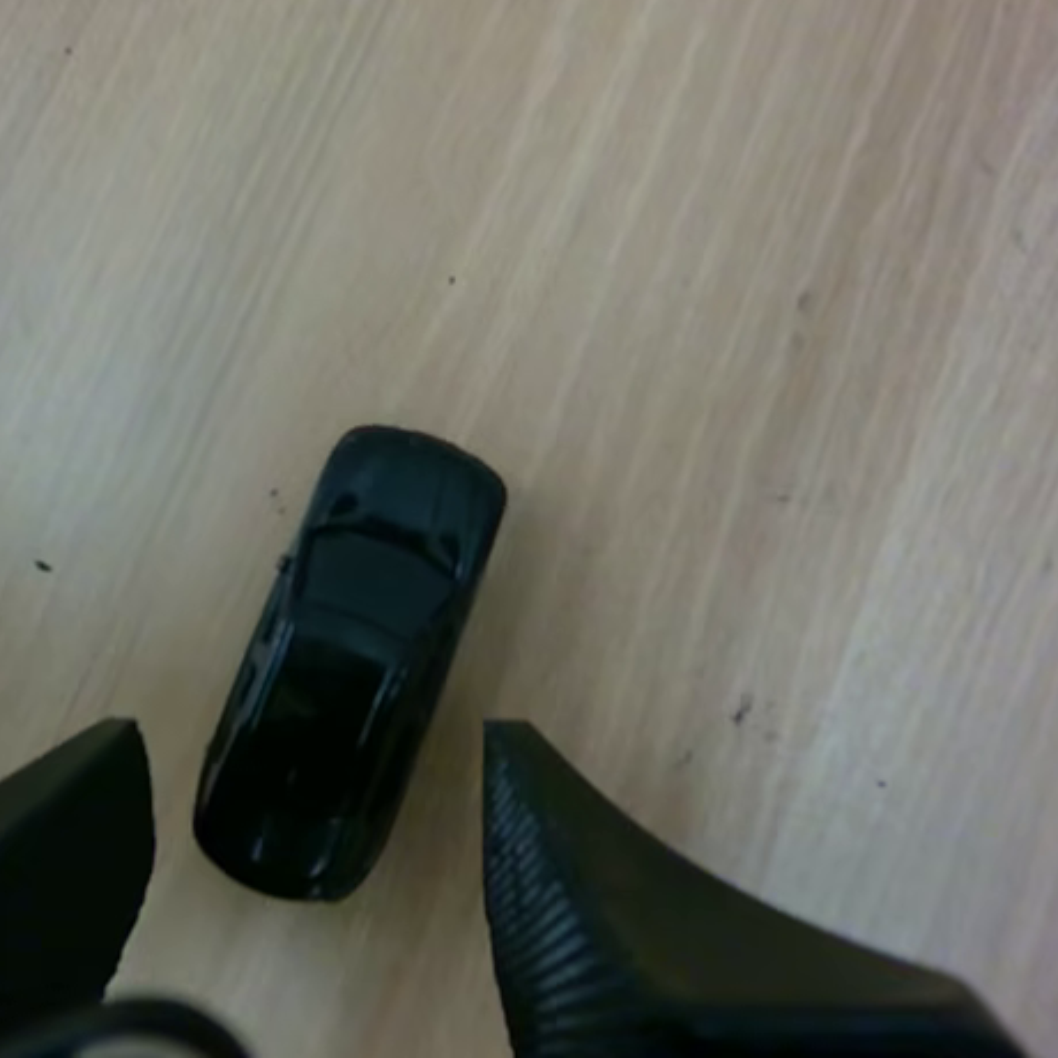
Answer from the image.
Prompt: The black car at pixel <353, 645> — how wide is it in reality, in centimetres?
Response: 2.7 cm

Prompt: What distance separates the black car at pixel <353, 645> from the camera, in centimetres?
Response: 12.1 cm

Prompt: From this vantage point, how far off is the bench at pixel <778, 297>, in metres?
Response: 0.142 m

